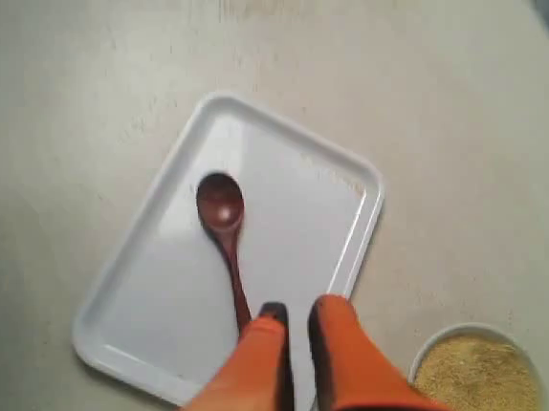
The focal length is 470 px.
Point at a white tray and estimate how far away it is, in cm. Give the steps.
Position in the image: (157, 297)
Edge pixels: (176, 405), (301, 129)
Apparent size = √((301 - 176)² + (405 - 129)²) = 303 px
Actual size ≈ 25.6 cm
Distance from the camera = focal length · actual size / apparent size = 470 · 25.6 / 303 = 39.7 cm
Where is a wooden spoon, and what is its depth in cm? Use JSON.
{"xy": [225, 230], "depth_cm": 39.3}
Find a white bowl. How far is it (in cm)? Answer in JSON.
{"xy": [422, 353], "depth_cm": 36.1}
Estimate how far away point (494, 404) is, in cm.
37.9
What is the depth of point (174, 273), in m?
0.383
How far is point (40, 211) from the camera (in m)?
0.378
